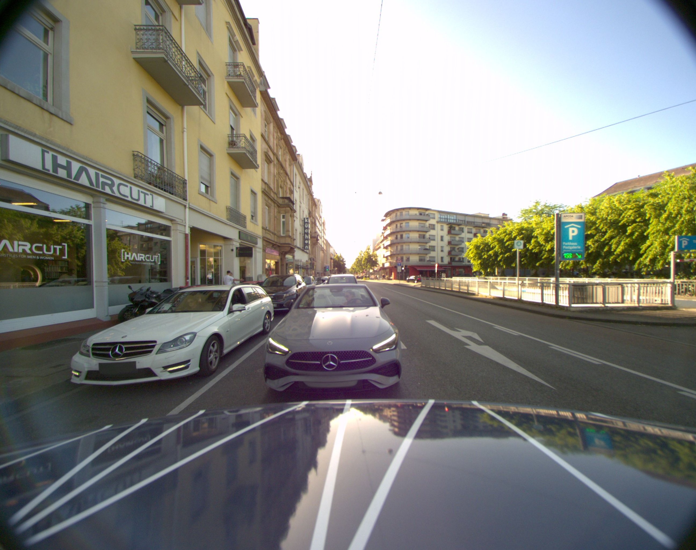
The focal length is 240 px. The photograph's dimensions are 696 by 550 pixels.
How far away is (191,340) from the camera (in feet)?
12.2

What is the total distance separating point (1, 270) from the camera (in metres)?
8.41

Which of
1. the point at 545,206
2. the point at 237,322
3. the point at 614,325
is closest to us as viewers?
the point at 237,322

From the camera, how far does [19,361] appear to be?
4700 mm

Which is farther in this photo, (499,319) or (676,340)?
(499,319)

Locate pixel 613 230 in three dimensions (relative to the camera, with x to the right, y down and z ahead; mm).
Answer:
(19148, -3386, 17702)

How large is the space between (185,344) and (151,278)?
30.4 ft

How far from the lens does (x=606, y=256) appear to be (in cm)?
1880

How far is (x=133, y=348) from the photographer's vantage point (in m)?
3.37

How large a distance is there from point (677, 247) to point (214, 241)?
2071 centimetres

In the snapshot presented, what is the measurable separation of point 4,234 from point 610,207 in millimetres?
33676

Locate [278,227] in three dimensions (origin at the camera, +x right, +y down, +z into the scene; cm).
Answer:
(-685, -483, 2368)

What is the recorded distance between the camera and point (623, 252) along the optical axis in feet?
58.4

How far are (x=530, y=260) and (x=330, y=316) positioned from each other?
3001cm

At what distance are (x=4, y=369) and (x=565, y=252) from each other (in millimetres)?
16386

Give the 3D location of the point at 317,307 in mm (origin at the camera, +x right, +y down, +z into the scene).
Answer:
(-707, 655, 5442)

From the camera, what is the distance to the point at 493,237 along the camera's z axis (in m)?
30.2

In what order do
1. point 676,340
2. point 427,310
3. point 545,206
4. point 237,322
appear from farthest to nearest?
point 545,206, point 427,310, point 676,340, point 237,322

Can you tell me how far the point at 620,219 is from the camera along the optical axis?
17.7 metres

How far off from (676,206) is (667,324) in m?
12.9

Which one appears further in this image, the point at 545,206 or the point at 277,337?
the point at 545,206

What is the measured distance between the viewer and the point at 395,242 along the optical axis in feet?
202

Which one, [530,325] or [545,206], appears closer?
[530,325]
